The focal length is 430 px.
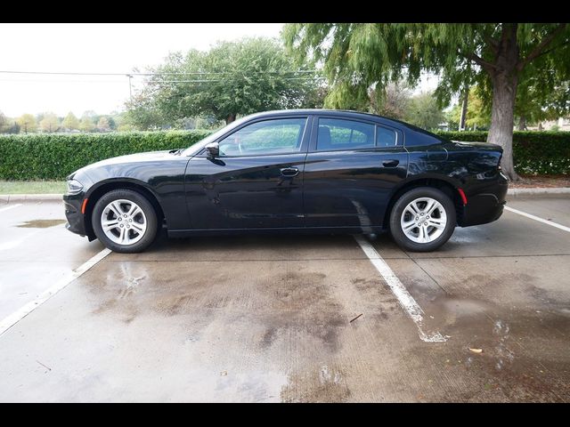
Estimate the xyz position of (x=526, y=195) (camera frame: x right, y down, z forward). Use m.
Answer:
(4.93, -0.37, 8.75)

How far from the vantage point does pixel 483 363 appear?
269 cm

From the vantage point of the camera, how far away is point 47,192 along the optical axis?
906cm

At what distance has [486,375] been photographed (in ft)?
8.37

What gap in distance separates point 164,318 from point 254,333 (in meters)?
0.76

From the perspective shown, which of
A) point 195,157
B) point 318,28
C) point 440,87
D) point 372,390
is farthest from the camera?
point 440,87

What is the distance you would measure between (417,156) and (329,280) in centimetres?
179

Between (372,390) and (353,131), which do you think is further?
(353,131)

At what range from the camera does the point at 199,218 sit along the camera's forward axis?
4.82m

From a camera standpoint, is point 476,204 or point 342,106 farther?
point 342,106

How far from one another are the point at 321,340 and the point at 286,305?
642 millimetres

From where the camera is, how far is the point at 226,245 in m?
5.34

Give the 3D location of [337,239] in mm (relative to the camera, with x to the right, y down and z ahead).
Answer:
(673, 339, 5547)

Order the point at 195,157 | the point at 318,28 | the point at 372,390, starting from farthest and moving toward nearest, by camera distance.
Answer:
the point at 318,28, the point at 195,157, the point at 372,390

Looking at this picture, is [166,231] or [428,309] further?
[166,231]

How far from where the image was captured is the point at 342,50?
9414 mm

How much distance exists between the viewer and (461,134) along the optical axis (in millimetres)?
11289

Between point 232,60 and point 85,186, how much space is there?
3374 cm

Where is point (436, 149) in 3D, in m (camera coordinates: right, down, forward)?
(1.72, -0.73, 4.87)

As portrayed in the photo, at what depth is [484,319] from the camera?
3.29m

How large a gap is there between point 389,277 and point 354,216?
2.97 ft

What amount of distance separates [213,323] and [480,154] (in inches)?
140

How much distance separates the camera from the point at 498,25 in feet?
30.7
